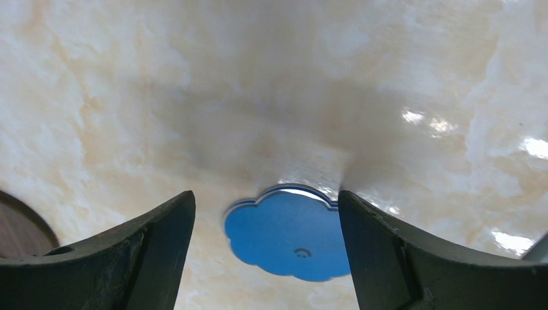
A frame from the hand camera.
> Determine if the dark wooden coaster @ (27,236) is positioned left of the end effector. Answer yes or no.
Yes
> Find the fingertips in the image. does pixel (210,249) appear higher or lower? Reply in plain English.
In the image, pixel (210,249) appears lower than the fingertips.
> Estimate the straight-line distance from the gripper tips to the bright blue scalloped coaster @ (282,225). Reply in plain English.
Straight-line range from the fingertips to the bright blue scalloped coaster @ (282,225): 1 inch.
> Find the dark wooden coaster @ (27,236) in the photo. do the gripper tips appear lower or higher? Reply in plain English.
The gripper tips are higher in the photo.
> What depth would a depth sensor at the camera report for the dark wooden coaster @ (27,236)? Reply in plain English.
The camera sees the dark wooden coaster @ (27,236) at a depth of 9 inches.
